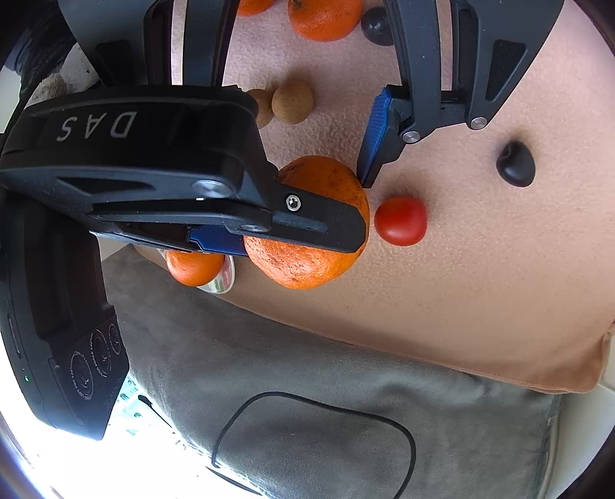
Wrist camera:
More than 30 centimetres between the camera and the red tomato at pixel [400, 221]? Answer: No.
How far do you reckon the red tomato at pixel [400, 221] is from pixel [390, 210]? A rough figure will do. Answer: ~1 centimetre.
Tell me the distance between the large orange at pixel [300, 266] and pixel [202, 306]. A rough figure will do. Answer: ~24 centimetres.
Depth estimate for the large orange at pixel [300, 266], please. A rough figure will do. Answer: ~10 centimetres.
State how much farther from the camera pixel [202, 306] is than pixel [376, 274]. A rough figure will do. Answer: ~11 centimetres.
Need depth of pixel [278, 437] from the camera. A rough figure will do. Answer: ~15 centimetres.
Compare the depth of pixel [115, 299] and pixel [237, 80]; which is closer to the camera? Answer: Pixel [237, 80].
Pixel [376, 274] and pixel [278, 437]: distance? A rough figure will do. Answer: ~16 centimetres.
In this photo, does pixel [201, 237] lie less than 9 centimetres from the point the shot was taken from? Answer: No.
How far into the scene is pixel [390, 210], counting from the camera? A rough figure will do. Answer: ~13 centimetres.
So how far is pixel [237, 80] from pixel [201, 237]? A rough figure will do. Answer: ~12 centimetres.
